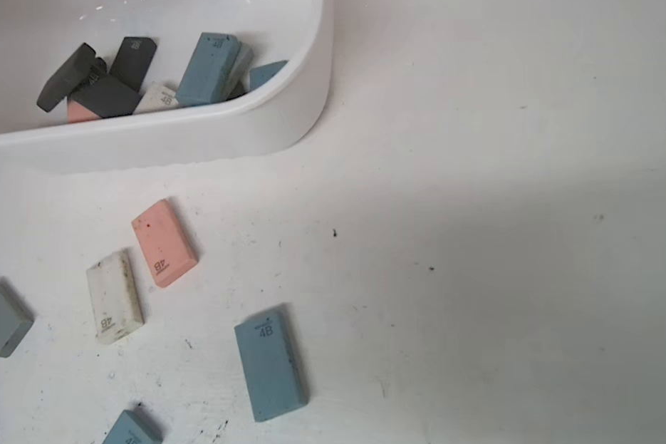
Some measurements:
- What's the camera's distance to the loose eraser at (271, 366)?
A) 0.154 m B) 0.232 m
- B
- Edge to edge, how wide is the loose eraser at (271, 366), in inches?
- 1.1 in.
